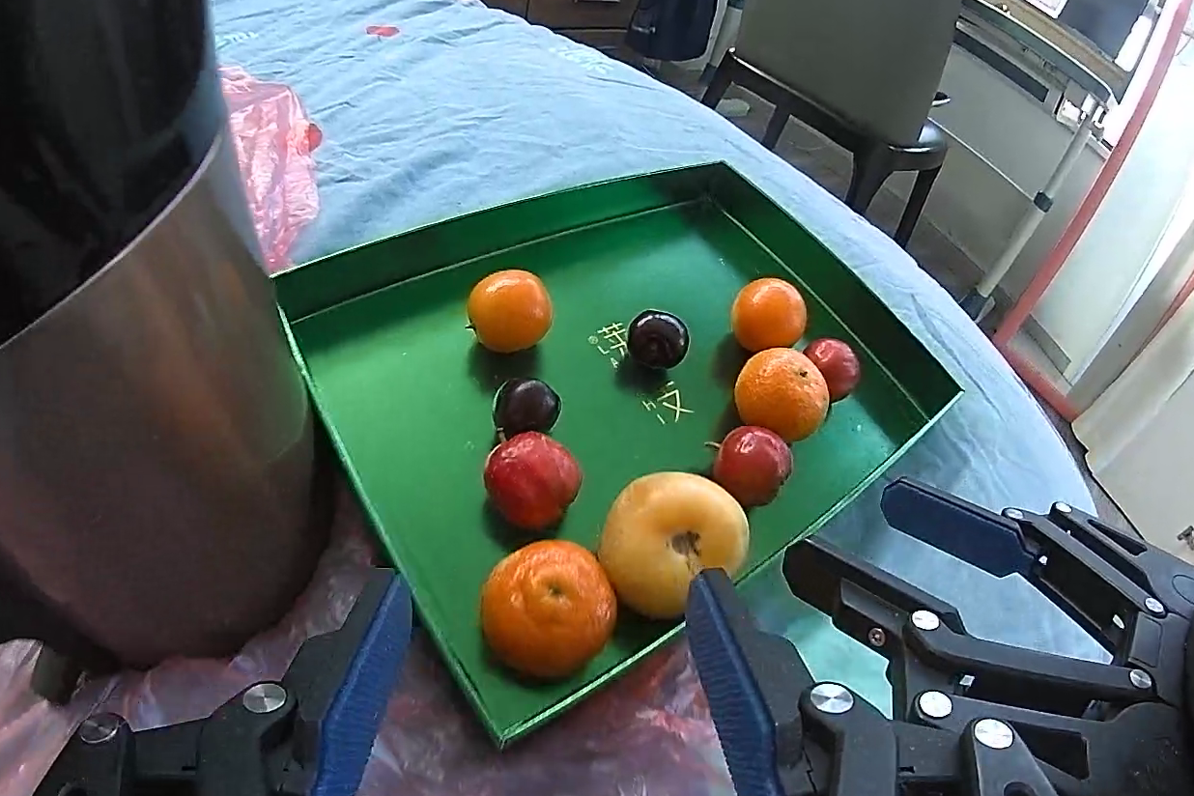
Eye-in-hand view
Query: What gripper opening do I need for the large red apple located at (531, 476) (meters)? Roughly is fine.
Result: Close to 0.03 meters.
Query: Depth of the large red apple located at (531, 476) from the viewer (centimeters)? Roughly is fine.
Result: 21 centimeters from the camera.
